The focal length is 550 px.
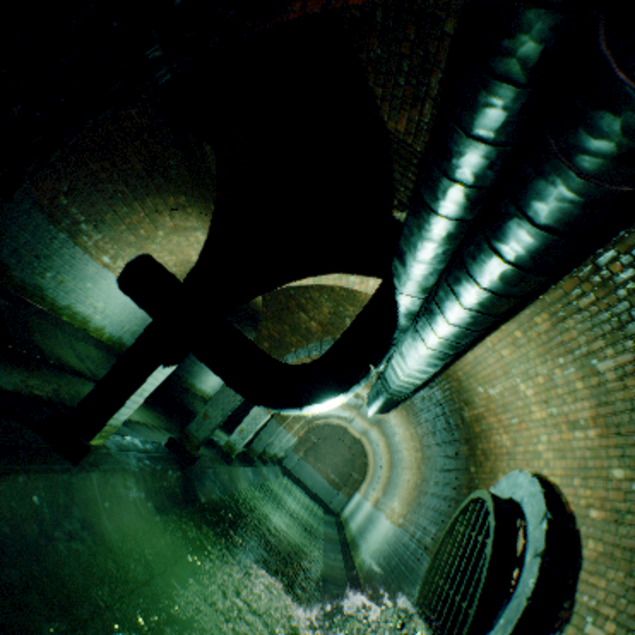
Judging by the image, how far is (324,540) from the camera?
20631mm

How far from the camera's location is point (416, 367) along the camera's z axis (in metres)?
6.77

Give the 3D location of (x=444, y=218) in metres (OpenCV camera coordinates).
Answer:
(0.93, -0.75, 4.16)

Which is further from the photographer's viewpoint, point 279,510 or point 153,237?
point 279,510

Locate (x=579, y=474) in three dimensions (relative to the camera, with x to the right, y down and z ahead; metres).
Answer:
(2.63, 1.59, 5.79)

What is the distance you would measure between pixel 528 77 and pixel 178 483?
879cm

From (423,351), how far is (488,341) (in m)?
1.66

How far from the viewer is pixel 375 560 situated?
45.9ft

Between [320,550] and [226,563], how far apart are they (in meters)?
9.39

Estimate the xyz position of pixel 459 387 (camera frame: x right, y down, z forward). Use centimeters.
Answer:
(238, 118, 954)

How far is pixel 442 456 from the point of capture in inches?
485

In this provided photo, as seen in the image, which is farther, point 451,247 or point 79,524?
point 79,524

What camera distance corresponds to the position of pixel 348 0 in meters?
2.12

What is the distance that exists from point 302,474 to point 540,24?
113ft

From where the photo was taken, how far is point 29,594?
3.97m

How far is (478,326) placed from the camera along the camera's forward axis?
4597 millimetres

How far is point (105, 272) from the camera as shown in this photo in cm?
1345

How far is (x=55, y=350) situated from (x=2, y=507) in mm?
8815

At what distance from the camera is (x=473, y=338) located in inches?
202

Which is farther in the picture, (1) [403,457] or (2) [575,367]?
(1) [403,457]

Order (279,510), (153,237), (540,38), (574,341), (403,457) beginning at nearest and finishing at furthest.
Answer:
(540,38) → (574,341) → (153,237) → (403,457) → (279,510)

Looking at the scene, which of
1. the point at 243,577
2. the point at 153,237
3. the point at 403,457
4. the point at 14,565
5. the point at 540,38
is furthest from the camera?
the point at 403,457

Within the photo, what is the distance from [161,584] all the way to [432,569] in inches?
146
